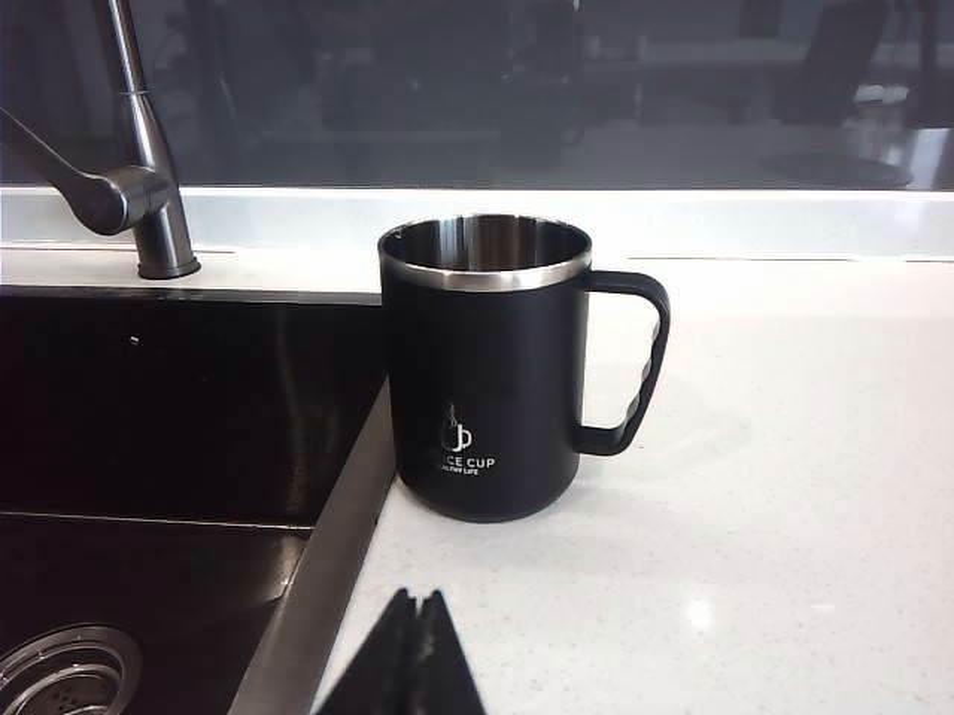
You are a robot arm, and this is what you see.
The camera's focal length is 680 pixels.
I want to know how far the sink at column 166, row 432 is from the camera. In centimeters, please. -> roughly 54.0 cm
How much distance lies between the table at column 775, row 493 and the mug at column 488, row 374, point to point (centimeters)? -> roughly 14.6 cm
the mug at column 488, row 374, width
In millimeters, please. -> roughly 105 mm
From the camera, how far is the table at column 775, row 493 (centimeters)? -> roughly 29.6 cm
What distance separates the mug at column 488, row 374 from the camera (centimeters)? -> roughly 24.2 cm
